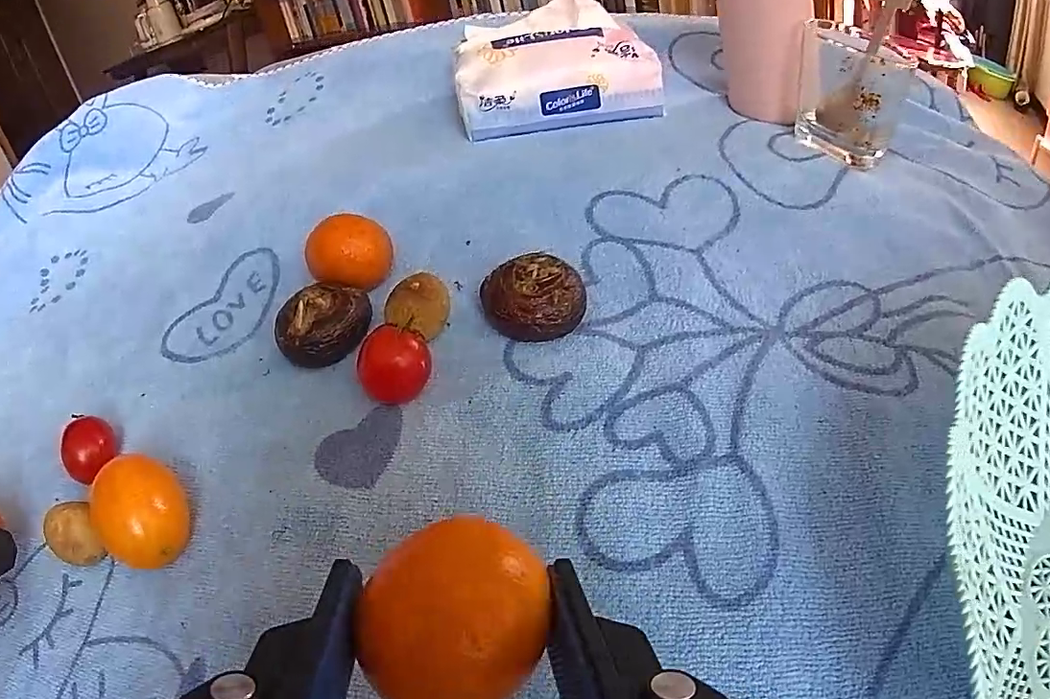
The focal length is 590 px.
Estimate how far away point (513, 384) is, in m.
0.208
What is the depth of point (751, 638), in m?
0.135
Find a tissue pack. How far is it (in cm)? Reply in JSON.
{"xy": [558, 67], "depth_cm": 29.6}
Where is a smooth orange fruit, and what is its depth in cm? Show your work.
Pixel: (451, 621)
Opposite edges: (375, 571), (532, 668)
Size in the image = sqrt((532 - 375)^2 + (668 - 571)^2) = 185 px
Real size: about 3.5 cm
Depth = focal length * real size / size in the image = 590 * 3.5 / 185 = 11.2 cm
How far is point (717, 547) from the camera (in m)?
0.154
